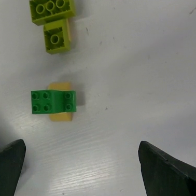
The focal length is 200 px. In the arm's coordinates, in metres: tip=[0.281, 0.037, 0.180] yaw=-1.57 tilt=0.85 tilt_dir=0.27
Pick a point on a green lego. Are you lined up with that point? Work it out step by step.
Green lego: pixel (53, 102)
Going straight down, the gripper lands at: (118, 125)
Gap right in the image ≈ -0.075 m
Gap up in the image ≈ 0.034 m
Image right, in the arm's axes = (cos(yaw), sin(yaw)) = (cos(-1.57), sin(-1.57)) = (0.001, -1.000)
Image up, in the arm's axes = (-sin(yaw), cos(yaw)) = (1.000, 0.001)
Move = gap right × image right + gap up × image up = -0.075 × (0.001, -1.000) + 0.034 × (1.000, 0.001) = (0.034, 0.075) m
Target = tip + move = (0.281, 0.037) + (0.034, 0.075) = (0.315, 0.112) m
Length of the move = √(0.034² + 0.075²) = 0.082 m
Lined up (within 0.02 m)? 0.082 ≥ 0.02, so no
